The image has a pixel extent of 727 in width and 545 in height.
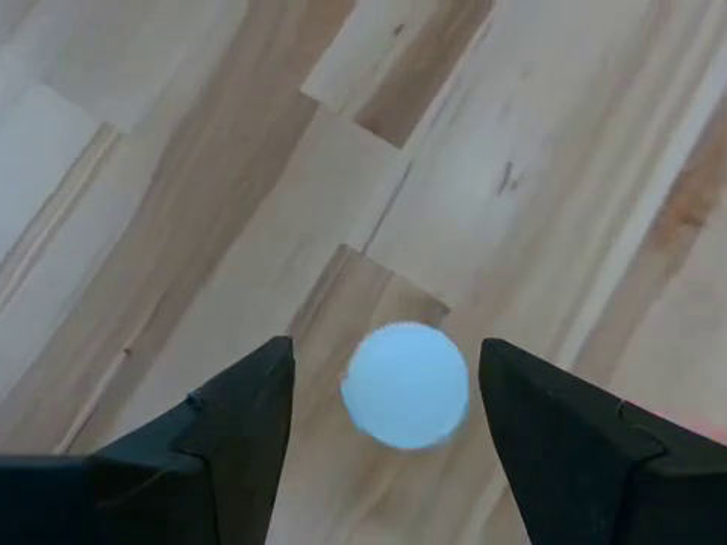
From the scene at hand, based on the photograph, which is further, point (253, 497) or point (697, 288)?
point (697, 288)

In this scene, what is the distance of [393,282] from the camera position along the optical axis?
16.2 centimetres

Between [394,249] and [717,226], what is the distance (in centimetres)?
11.0

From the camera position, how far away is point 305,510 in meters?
0.150

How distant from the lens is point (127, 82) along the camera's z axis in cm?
17.1

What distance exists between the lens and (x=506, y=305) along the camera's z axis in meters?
0.162

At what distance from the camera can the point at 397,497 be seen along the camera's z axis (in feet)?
0.496

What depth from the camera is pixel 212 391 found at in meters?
0.076

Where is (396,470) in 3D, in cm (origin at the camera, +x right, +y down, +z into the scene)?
(1.0, 6.2, 15.3)

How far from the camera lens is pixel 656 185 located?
17.0cm

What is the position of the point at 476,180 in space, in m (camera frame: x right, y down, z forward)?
(0.038, -0.031, 0.169)

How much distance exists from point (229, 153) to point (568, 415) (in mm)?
137

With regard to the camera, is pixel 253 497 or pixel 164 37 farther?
pixel 164 37

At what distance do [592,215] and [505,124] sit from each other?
43mm

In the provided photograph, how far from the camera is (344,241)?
0.539 ft

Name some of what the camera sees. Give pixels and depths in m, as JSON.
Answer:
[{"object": "small white-capped bottle", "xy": [405, 386], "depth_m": 0.097}]

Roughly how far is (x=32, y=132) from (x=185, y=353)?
0.314 feet
